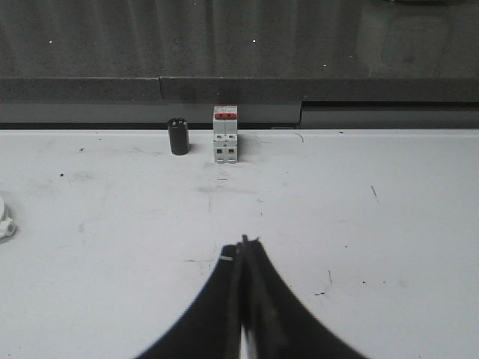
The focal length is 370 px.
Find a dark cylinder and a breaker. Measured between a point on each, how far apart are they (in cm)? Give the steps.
Dark cylinder: pixel (177, 125), depth ≈ 54.4 cm
Breaker: pixel (225, 115), depth ≈ 52.5 cm
Offset across the image ≈ 7.3 cm
Depth offset = 54.4 - 52.5 = 1.9 cm
Total distance = sqrt(offset across the image^2 + depth offset^2) = sqrt(7.3^2 + 1.9^2) = 7.5 cm
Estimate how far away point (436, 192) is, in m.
0.501
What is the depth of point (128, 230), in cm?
45.0
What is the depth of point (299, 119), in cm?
62.6
